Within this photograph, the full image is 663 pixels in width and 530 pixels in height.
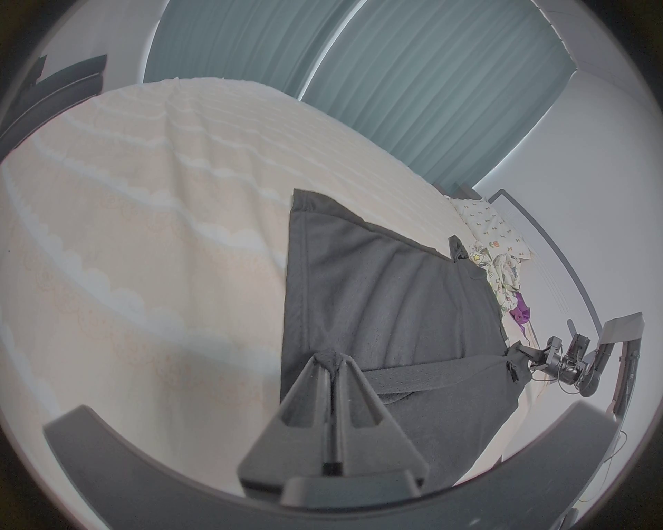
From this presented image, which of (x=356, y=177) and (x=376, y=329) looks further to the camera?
(x=356, y=177)

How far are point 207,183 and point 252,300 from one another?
12.5 cm

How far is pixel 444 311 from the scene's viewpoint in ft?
0.684

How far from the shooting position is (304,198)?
0.189 meters

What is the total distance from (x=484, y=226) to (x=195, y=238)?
151.4cm

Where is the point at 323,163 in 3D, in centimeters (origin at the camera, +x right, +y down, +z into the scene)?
(-1.5, -18.9, 30.7)

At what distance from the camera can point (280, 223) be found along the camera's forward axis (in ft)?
0.536

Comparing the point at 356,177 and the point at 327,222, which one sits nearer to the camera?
the point at 327,222

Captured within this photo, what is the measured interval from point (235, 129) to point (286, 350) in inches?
13.07

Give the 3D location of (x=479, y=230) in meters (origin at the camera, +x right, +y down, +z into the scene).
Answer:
(1.015, -0.236, 0.996)

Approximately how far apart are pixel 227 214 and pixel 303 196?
0.283ft

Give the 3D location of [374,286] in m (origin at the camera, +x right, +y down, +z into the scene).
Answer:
(0.040, 0.020, 0.163)

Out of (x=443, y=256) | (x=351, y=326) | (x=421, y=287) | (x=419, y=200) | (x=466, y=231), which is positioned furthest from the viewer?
(x=466, y=231)

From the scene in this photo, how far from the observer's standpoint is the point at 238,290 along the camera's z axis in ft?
0.349

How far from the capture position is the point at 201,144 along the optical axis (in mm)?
167

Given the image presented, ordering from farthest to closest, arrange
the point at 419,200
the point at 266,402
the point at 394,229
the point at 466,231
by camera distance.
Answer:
the point at 466,231 → the point at 419,200 → the point at 394,229 → the point at 266,402

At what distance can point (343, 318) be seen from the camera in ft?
0.433

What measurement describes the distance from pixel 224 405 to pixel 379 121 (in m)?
1.678

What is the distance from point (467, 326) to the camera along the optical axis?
0.735 feet

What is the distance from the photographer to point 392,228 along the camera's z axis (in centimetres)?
29.0

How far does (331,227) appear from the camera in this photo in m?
0.183

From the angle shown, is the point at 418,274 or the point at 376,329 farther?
the point at 418,274

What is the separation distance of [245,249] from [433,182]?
196.2 cm
